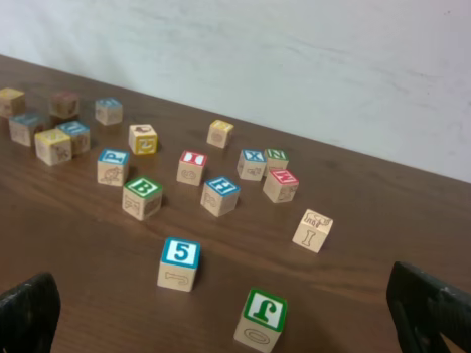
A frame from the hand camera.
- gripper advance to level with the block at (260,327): 10 centimetres
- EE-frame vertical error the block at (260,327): down by 12 centimetres
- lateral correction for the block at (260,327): right by 3 centimetres
